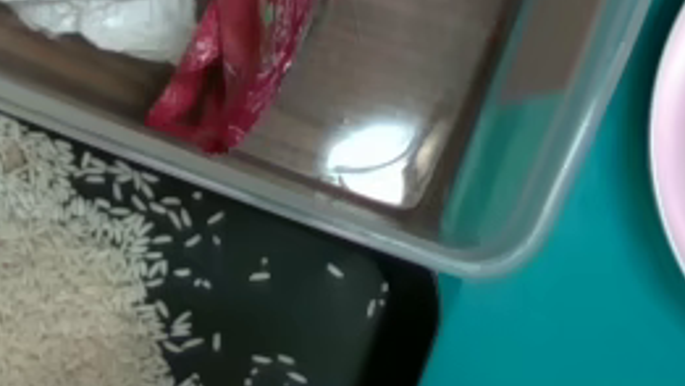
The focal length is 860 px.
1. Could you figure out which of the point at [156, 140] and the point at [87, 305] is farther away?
the point at [87, 305]
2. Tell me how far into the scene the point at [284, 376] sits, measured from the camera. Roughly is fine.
30 centimetres
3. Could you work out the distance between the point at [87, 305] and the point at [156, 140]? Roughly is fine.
10 centimetres
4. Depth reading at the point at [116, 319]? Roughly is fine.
29 centimetres
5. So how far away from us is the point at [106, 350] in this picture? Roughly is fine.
29 centimetres
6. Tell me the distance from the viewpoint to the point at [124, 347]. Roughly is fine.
29 centimetres
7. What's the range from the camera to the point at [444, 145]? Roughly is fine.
31 centimetres
